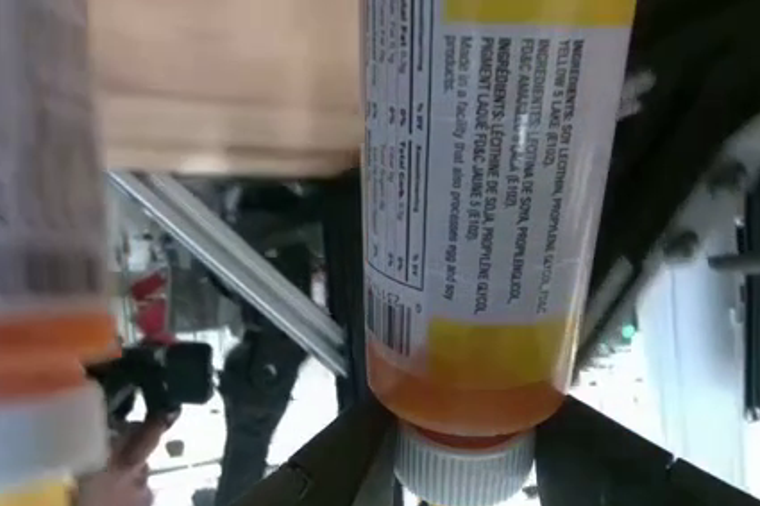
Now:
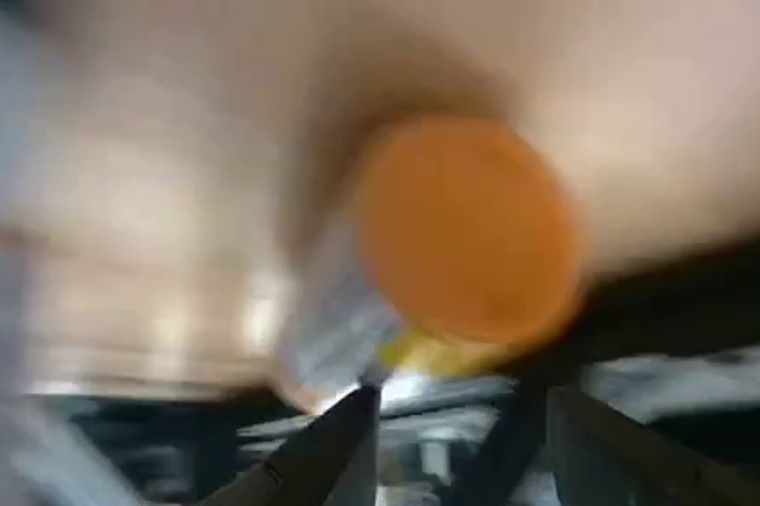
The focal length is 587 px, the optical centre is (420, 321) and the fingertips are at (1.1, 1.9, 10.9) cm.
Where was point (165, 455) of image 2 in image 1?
[310, 234]
